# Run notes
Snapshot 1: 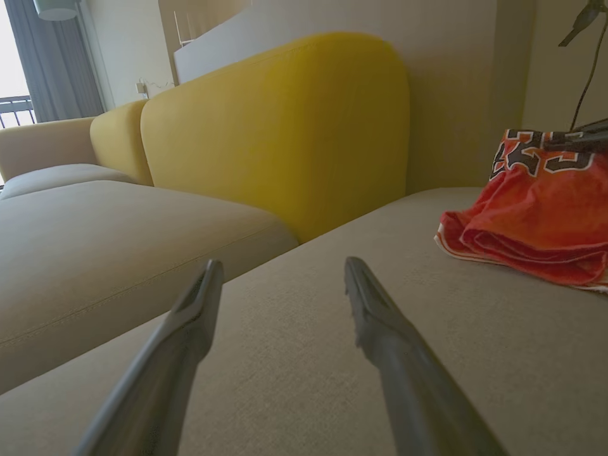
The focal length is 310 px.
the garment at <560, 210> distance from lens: 29.3 centimetres
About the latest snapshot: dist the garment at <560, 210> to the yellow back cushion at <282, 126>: 43.4 centimetres
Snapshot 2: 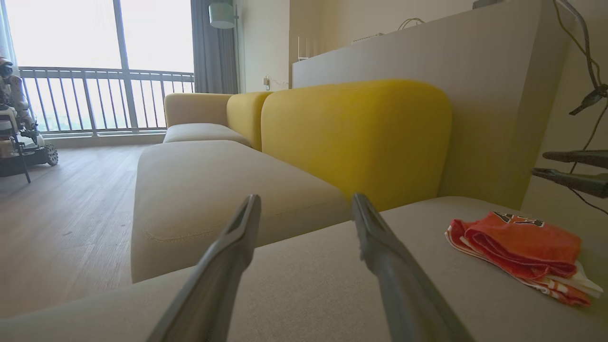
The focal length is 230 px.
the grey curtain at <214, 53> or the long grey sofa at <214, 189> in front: The long grey sofa
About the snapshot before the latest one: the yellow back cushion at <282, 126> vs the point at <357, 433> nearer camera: The point at <357, 433>
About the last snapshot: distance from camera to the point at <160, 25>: 266.7 centimetres
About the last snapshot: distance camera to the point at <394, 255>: 6.9 centimetres
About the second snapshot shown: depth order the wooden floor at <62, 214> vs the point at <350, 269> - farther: The wooden floor at <62, 214>
